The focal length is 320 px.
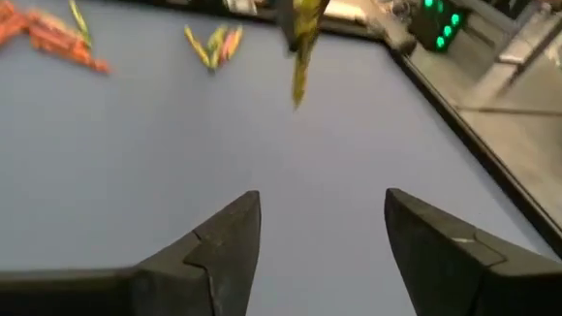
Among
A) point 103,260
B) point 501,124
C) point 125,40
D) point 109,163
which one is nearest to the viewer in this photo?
point 103,260

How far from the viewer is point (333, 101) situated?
0.465 m

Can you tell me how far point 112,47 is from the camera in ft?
1.361

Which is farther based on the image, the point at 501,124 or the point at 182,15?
the point at 501,124

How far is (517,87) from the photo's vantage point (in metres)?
3.211

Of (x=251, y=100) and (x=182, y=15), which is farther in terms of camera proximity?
(x=182, y=15)

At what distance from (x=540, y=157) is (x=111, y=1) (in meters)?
2.891

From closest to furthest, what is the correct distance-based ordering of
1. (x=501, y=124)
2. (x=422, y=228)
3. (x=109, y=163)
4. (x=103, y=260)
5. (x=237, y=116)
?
(x=422, y=228), (x=103, y=260), (x=109, y=163), (x=237, y=116), (x=501, y=124)

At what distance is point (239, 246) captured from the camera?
8.0cm

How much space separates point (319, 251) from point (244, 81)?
0.260 meters

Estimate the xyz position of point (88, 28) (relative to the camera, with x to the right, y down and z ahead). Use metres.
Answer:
(-0.261, -0.176, 0.430)

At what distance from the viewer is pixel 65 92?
339 millimetres

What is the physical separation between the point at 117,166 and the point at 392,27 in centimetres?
362.9

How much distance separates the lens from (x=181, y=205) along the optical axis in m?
0.281

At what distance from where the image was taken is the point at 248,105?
40.5cm

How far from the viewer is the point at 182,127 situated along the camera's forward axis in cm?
34.9

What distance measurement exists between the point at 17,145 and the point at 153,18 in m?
0.298

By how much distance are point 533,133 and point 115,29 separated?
316.7 cm

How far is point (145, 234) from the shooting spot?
0.256 meters

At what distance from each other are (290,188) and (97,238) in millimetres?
174

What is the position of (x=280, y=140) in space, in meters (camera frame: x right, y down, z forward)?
(0.000, -0.021, 0.375)

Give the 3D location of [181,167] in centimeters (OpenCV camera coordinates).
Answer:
(-9.7, 0.9, 31.1)

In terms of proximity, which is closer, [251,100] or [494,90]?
[251,100]
